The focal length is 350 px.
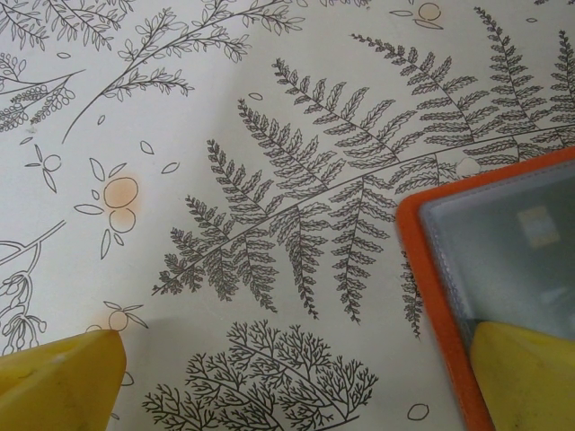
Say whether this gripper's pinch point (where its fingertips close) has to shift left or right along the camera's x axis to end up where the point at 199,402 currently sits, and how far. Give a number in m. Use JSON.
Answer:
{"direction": "left", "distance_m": 0.030}

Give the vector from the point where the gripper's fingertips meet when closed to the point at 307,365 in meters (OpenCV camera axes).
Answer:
(0.003, 0.011, 0.011)

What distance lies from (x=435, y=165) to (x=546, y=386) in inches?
2.63

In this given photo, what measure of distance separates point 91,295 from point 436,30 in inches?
5.88

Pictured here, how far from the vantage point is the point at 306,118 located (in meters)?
0.120

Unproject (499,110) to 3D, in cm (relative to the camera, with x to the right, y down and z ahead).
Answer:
(6.8, -3.4, 11.3)

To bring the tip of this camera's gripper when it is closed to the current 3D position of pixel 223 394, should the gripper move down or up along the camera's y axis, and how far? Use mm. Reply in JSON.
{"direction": "down", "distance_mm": 20}

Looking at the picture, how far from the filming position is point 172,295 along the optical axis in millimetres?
114

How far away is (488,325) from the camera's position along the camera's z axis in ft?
0.286

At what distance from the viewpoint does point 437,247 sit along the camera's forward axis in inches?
4.05

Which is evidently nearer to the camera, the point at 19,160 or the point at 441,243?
the point at 441,243

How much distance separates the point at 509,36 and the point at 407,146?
5.3cm

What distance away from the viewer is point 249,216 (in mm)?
116

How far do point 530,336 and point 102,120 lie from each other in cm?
14.8

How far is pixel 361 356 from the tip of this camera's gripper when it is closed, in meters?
0.023

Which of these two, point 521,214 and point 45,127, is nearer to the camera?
point 521,214

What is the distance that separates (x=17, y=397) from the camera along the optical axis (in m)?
0.062

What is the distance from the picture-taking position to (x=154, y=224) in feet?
0.389

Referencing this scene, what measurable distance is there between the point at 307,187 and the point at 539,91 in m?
0.082

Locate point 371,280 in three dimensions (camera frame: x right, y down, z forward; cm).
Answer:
(2.5, 2.0, 10.8)

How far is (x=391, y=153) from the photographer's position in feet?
0.376

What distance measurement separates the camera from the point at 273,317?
10.9 cm

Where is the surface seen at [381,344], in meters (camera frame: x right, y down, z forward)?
(0.027, 0.038, 0.104)

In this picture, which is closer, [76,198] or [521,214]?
[521,214]
